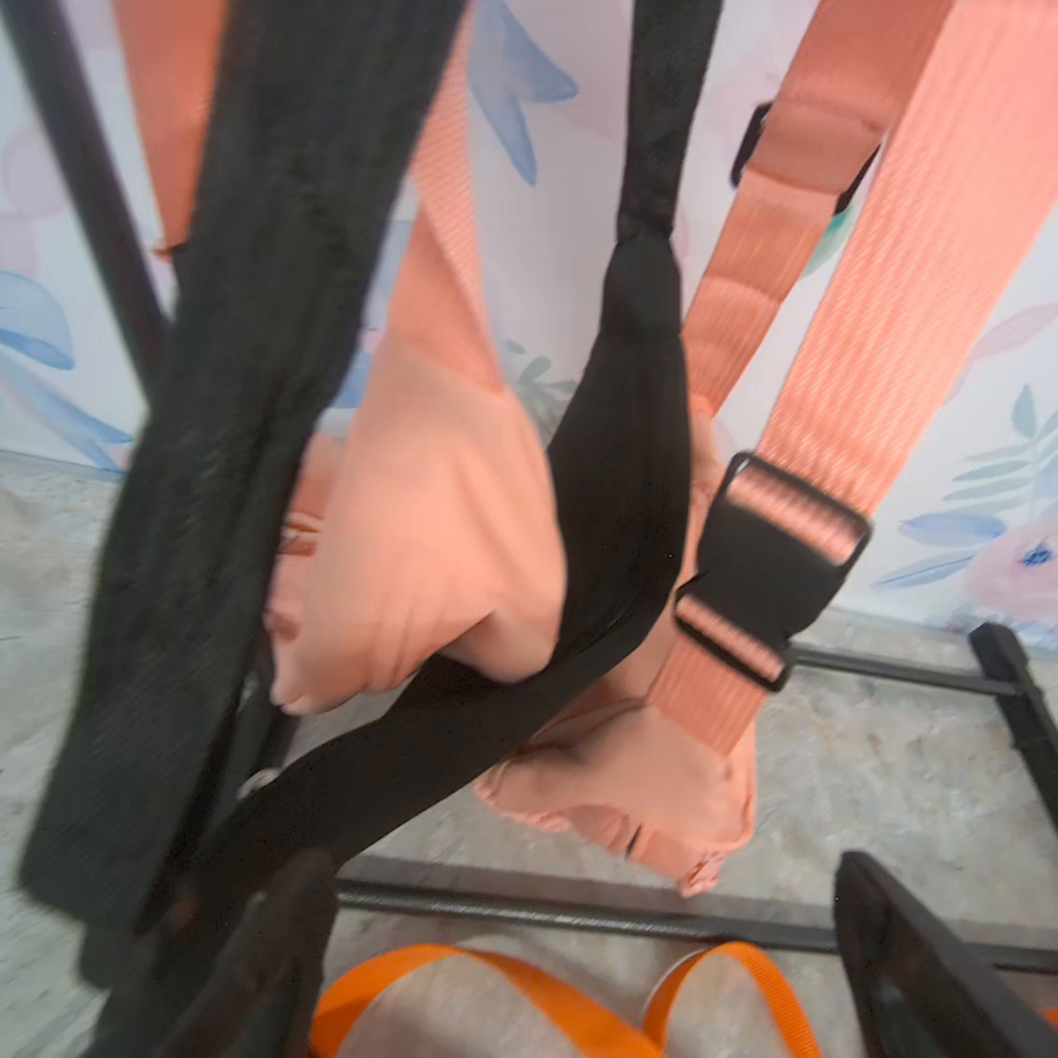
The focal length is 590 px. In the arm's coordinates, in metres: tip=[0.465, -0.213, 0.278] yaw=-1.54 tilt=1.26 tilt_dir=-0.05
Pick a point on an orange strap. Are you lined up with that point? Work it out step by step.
Orange strap: at (1031, 63)
Going straight down, the gripper lands: below the image
Gap right in the image ≈ 0.062 m
Gap up in the image ≈ 0.107 m
Image right, in the arm's axes = (cos(yaw), sin(yaw)) = (cos(-1.54), sin(-1.54)) = (0.031, -1.000)
Image up, in the arm's axes = (-sin(yaw), cos(yaw)) = (1.000, 0.031)
Move = gap right × image right + gap up × image up = 0.062 × (0.031, -1.000) + 0.107 × (1.000, 0.031) = (0.109, -0.059) m
Target = tip + move = (0.465, -0.213) + (0.109, -0.059) = (0.574, -0.272) m
Length of the move = √(0.109² + (-0.059)²) = 0.124 m
Lined up (within 0.02 m)? 0.124 ≥ 0.02, so no
